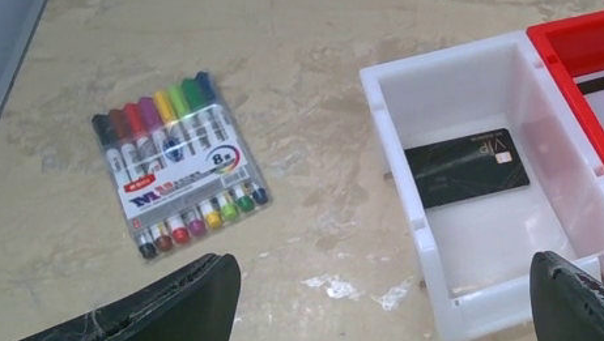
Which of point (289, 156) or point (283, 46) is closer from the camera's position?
point (289, 156)

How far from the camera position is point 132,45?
0.553 meters

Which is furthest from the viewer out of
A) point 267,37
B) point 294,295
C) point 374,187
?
point 267,37

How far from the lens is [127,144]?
46.9cm

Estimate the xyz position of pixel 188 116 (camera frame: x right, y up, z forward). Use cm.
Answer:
(-8.7, 4.3, 47.4)

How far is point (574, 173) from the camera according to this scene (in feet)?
1.047

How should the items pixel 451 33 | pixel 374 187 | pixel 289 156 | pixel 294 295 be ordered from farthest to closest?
pixel 451 33
pixel 289 156
pixel 374 187
pixel 294 295

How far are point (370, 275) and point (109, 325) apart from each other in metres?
0.296

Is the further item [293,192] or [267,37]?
[267,37]

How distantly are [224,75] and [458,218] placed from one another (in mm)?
244

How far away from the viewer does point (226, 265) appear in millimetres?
143

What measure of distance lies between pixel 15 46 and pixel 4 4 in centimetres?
5.6

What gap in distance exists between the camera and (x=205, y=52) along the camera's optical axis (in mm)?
530

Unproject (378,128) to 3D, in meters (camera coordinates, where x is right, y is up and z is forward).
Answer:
(0.048, 0.026, 0.348)

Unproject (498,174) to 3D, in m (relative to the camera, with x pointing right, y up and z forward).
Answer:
(0.144, -0.003, 0.393)

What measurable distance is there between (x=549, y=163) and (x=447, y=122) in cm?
8.7

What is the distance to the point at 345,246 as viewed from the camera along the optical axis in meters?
0.396

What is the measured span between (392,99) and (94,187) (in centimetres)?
24.2

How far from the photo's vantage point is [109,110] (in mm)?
492

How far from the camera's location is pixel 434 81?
381 millimetres

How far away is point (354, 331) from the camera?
36.2cm

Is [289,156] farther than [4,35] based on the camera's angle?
No

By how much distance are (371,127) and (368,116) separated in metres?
0.011
